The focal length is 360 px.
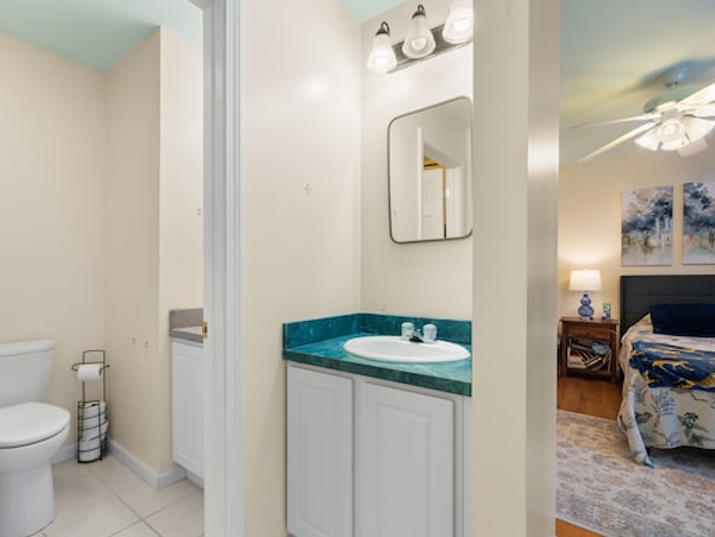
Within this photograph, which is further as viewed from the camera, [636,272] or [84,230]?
[636,272]

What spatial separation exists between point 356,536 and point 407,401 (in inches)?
21.6

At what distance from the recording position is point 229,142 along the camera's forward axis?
1.22 m

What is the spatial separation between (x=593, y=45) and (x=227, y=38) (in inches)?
89.0

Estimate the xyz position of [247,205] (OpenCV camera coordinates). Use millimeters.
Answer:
(-403, -225, 1286)

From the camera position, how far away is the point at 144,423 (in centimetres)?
194

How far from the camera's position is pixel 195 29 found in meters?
1.92

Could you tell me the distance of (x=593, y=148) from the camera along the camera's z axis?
4048 millimetres

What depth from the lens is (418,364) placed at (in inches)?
47.2

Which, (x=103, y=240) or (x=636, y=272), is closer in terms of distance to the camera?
(x=103, y=240)

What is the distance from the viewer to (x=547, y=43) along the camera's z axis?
1049 mm

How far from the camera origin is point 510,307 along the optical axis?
84 centimetres

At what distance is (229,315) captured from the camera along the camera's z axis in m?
1.21

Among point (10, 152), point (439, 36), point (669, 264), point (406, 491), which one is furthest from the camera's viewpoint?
point (669, 264)

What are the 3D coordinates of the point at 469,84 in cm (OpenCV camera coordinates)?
(47, -79, 161)

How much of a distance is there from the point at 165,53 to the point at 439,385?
2138mm

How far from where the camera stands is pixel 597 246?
4.35 meters

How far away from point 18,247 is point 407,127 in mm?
2285

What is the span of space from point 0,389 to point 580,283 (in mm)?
5003

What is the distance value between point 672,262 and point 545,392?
3922mm

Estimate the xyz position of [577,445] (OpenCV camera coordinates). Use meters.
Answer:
(1.50, 1.22, 2.54)

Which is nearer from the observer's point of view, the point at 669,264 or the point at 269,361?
the point at 269,361

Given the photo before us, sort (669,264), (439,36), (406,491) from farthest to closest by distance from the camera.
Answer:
(669,264), (439,36), (406,491)
